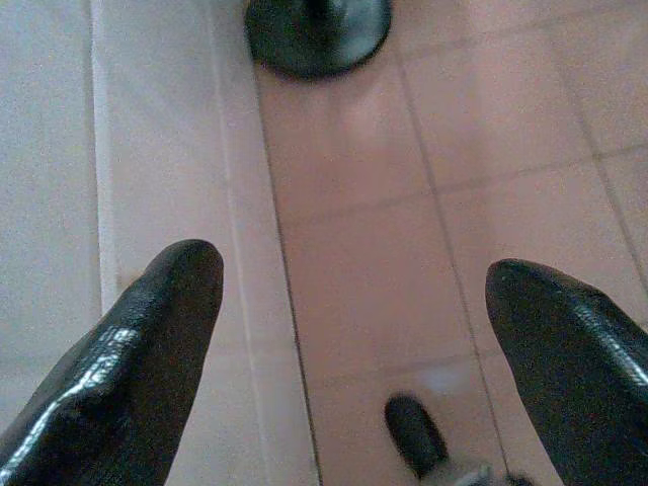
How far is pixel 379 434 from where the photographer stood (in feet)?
2.204

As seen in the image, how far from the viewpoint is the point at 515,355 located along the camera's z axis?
90 mm

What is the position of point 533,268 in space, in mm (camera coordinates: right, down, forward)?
(44, 5, 88)

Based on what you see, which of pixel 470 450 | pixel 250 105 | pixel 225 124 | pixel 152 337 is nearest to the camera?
pixel 152 337

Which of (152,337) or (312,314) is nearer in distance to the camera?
(152,337)

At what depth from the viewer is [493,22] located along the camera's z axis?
2.791ft

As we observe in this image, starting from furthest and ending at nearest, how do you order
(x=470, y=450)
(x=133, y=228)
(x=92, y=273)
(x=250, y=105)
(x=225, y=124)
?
(x=250, y=105)
(x=470, y=450)
(x=225, y=124)
(x=133, y=228)
(x=92, y=273)

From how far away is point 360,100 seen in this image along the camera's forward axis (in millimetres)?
845

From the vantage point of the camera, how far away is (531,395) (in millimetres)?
83

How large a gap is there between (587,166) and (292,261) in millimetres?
567

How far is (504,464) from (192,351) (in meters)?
0.702

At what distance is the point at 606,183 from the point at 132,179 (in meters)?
0.785

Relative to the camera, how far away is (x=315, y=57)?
0.856 meters

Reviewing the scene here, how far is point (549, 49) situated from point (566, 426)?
955 mm

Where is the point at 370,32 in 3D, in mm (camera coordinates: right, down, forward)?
(91, -440, 854)

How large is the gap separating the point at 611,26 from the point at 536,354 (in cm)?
102.0

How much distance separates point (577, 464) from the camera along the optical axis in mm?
68

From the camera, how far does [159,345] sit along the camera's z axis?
0.066 m

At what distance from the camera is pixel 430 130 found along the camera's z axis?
0.804 metres

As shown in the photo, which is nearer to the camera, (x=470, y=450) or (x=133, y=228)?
(x=133, y=228)

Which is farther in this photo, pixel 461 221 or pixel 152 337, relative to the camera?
pixel 461 221

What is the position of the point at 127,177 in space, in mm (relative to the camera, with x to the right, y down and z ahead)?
(-124, -41, 255)

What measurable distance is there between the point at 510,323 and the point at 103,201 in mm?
218
